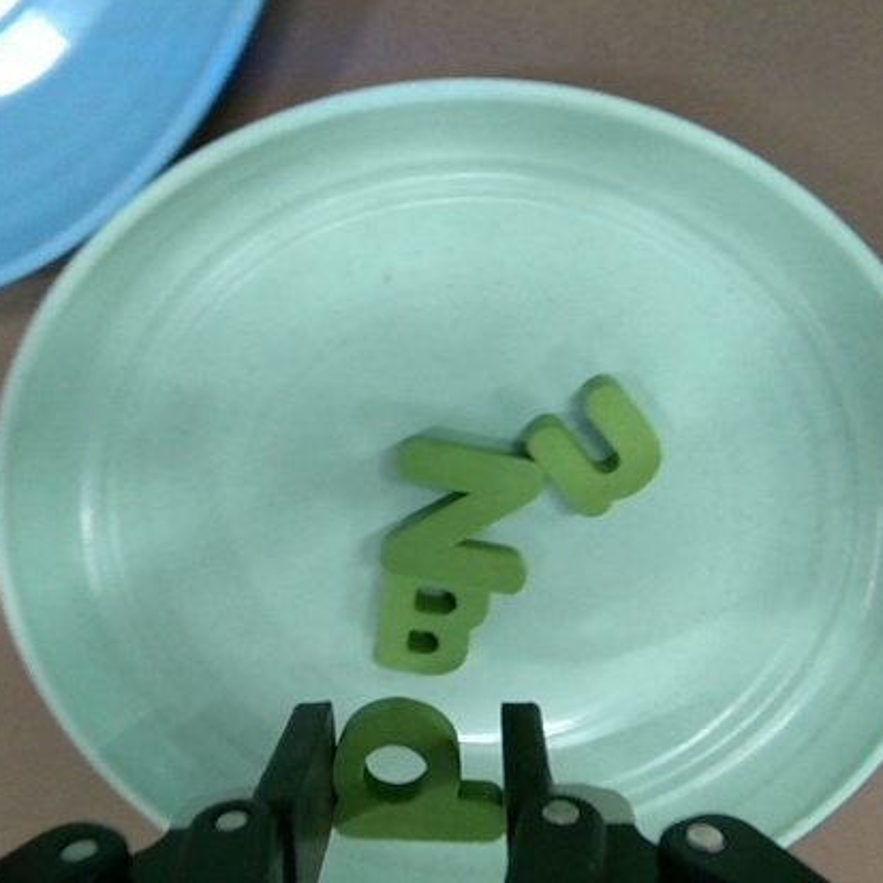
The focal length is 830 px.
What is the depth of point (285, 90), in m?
0.16
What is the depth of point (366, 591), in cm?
19.7
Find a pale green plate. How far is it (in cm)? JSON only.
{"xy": [392, 261], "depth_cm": 16.4}
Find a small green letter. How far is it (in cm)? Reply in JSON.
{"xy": [435, 807], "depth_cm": 14.4}
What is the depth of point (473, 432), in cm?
18.0
